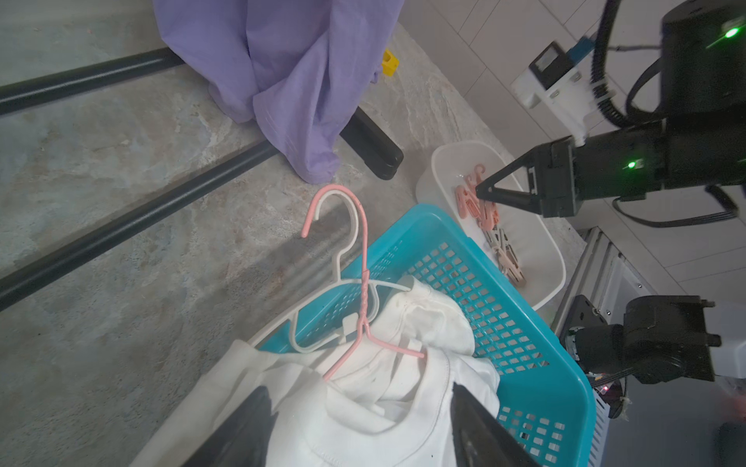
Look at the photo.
- Sideways adjustment for the teal basket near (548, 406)? Tell me briefly.
- Estimate: 0.195 m to the right.
- how much up/down does the arm need to go, in the tool frame, to face the teal basket straight on
Tell me briefly.
- 0.176 m down.
- From the fingertips, how far forward (along the gripper axis) is the teal basket? Tell me briefly.
- 0.110 m or so.
- tcp to the white garment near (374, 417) along the approach axis, how far
Tell me briefly.
- Around 0.051 m forward.
- How far does the white garment sit to either side of the jaws? Tell me briefly.
- Maybe 0.008 m to the right.
- how much up/down does the arm need to go, in the tool frame, to face the white garment straight on
Answer in a sentence.
- Move 0.097 m down.
